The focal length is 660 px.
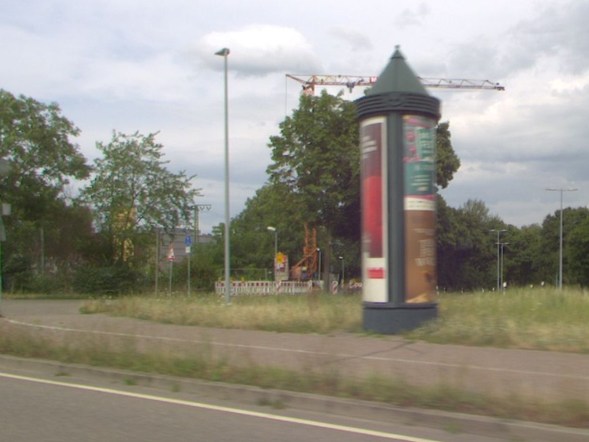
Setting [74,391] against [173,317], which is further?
[173,317]

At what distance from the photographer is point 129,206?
37.0 m

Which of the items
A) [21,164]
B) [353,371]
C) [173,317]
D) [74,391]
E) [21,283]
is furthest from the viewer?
[21,283]

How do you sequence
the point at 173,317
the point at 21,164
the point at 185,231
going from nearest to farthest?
the point at 173,317
the point at 21,164
the point at 185,231

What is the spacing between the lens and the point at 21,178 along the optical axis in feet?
127

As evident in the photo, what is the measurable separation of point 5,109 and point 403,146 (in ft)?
93.9

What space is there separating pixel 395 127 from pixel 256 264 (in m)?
60.6

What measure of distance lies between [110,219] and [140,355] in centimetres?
2910

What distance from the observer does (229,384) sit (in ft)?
26.4

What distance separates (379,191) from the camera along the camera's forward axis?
1257 centimetres

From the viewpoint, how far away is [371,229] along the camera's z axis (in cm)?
1270

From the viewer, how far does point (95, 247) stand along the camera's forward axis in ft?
132

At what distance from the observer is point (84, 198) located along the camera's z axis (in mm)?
41466

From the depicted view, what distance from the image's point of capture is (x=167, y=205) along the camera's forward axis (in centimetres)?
4022

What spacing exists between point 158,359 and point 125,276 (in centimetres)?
3189

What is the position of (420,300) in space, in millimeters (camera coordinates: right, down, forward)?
(2398, 1452, 12333)

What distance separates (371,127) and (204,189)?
31028 mm

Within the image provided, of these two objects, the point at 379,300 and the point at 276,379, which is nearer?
the point at 276,379

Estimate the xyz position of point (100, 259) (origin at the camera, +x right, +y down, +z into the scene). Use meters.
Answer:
(-10.77, 2.19, 40.16)

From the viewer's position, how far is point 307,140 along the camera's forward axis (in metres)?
39.9

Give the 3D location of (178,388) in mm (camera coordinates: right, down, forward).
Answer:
(-1403, 2003, 8501)

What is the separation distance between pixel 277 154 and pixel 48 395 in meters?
32.4

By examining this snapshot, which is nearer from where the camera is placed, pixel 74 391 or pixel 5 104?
pixel 74 391
